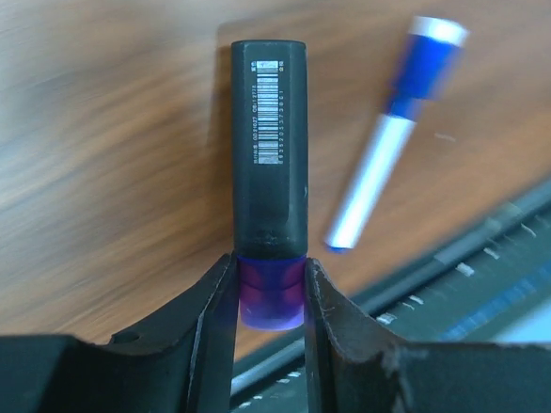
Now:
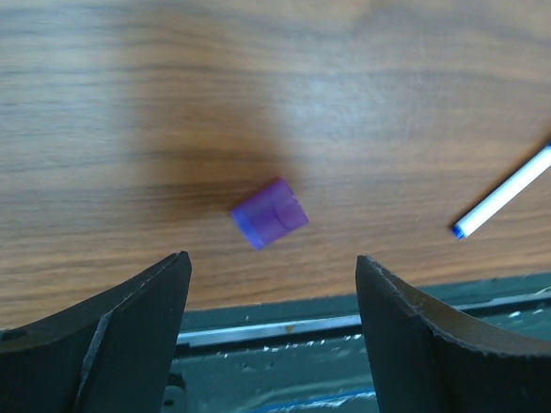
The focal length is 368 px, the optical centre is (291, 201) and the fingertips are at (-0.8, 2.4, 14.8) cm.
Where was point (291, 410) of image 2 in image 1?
out of view
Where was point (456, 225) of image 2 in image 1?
[329, 243]
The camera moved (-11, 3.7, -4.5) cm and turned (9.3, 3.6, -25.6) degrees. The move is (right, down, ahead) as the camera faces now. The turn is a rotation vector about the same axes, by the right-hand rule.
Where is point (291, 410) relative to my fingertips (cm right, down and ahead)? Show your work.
Match in image 1: out of view, so can't triangulate
Depth ≈ 26.8 cm
Right of the camera ≈ 0.0 cm
Down from the camera ≈ 15.4 cm
Offset = (right, down, depth) − fingertips = (0.0, 15.4, 26.8) − (-0.8, 2.4, 14.8) = (0.8, 13.0, 12.0) cm
Would closing now pinch that exact spot? no
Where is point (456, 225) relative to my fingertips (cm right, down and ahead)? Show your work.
Match in image 1: (329, 243)
Lens distortion: small
Without the rotation = (329, 243) rotated by (-9.3, -3.6, 25.6) degrees = (271, 311)
Parallax in x = 271 − 456 = -185 px
Pixels from centre = 271 − 291 = -20 px
Depth = (focal length × move right − pixels from centre × move ahead) ÷ parallax = (368 × (-11) − (-20) × (-4.5)) ÷ (-185) = (-4048 − 90) ÷ (-185) = -4138 ÷ (-185) = 22.4 cm
Right of the camera = (x − centre x) × depth ÷ focal length = (456 − 291) × 22.4 ÷ 368 = 10.0 cm
Down from the camera = (y − centre y) × depth ÷ focal length = (225 − 201) × 22.4 ÷ 368 = 1.5 cm
Offset = (right, down, depth) − fingertips = (10.0, 1.5, 22.4) − (-0.8, 2.4, 14.8) = (10.8, -0.9, 7.6) cm
Would closing now pinch that exact spot? no
